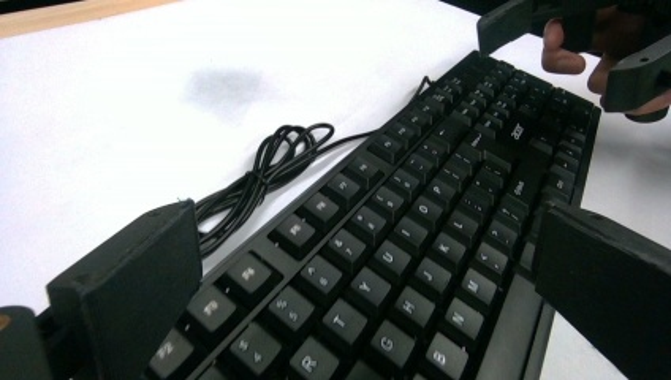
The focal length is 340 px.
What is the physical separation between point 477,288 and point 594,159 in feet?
0.619

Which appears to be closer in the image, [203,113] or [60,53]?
[203,113]

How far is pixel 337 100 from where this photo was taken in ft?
0.892

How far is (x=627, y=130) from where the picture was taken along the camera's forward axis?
11.77 inches

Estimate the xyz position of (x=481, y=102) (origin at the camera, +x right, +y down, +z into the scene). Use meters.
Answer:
(0.114, -0.068, 0.266)

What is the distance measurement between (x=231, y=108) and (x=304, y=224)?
131mm

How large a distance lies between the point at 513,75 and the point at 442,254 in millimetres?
236

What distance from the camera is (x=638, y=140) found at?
0.953 feet

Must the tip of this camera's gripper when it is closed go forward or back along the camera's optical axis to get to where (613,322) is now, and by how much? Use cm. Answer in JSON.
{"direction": "back", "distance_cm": 5.1}

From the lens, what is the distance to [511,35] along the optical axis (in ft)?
0.729

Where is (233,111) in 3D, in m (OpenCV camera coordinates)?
(-0.073, -0.056, 0.246)

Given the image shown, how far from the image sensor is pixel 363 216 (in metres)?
0.169

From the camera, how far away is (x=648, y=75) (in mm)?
148

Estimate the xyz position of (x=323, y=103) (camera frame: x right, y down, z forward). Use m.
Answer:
(-0.009, -0.067, 0.267)

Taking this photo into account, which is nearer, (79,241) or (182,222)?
(182,222)

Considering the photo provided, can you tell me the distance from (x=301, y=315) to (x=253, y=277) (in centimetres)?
2.4

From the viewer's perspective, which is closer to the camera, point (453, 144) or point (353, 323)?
point (353, 323)

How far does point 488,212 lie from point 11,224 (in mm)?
238

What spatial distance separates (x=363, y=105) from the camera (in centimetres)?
27.1

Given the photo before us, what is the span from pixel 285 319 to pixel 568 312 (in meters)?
0.092

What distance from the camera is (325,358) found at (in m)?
0.122

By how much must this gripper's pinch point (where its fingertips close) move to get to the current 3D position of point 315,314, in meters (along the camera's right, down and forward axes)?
(-0.017, 0.041, 0.020)

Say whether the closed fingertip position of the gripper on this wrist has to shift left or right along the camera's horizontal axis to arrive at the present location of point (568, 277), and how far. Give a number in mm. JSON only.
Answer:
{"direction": "right", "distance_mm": 39}

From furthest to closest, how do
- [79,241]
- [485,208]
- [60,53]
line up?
[60,53], [485,208], [79,241]

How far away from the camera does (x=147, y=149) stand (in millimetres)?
206

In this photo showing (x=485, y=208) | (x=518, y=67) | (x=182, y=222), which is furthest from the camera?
(x=518, y=67)

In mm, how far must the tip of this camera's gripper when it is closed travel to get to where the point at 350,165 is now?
81
